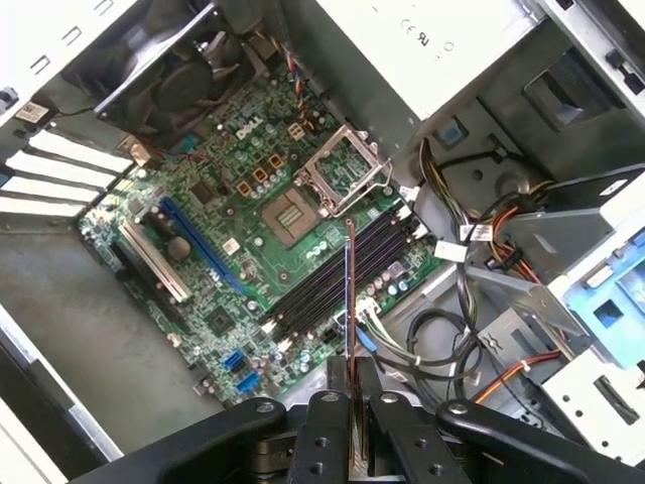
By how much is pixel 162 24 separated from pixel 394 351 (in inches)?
10.12

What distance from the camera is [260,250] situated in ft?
1.163

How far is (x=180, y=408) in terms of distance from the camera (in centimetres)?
31.5

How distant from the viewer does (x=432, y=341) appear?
361 millimetres

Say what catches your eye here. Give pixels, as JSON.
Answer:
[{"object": "ram", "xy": [350, 292]}]

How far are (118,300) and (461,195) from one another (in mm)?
315

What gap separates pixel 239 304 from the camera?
35.7 cm

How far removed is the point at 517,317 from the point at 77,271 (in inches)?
13.98

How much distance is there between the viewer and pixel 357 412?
0.131m

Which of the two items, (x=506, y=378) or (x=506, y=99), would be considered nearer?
(x=506, y=378)

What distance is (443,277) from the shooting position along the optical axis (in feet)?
1.153

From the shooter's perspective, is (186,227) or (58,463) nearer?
(58,463)

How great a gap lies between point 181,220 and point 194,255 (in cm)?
3.4

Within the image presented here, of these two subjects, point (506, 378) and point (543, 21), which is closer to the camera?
point (543, 21)

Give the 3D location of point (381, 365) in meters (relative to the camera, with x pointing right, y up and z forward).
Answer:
(0.052, -0.106, 0.355)

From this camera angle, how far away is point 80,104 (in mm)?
234

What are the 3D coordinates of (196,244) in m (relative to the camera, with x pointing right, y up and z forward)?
(-0.111, 0.001, 0.349)

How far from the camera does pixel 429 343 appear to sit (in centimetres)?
36.1
